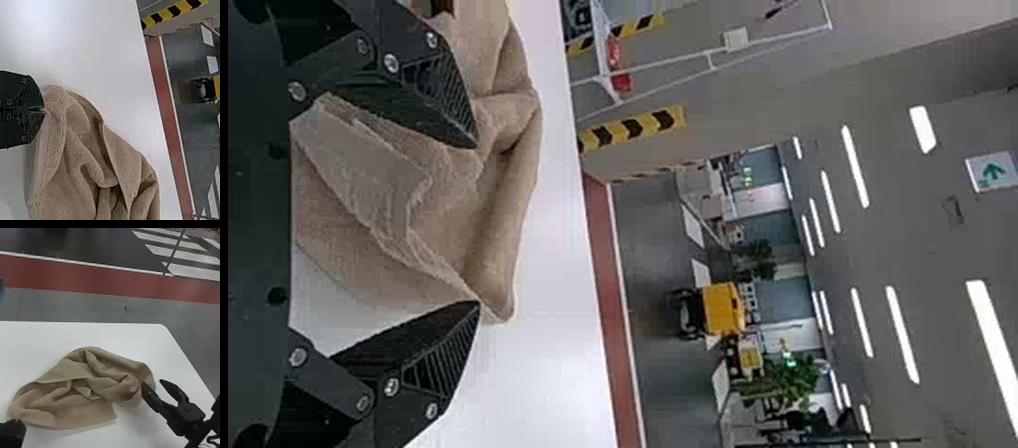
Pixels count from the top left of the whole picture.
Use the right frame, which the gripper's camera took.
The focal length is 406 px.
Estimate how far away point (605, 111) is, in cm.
237.7
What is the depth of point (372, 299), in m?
0.256
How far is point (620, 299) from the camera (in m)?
3.100
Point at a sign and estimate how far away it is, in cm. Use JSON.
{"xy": [992, 170], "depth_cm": 250.2}
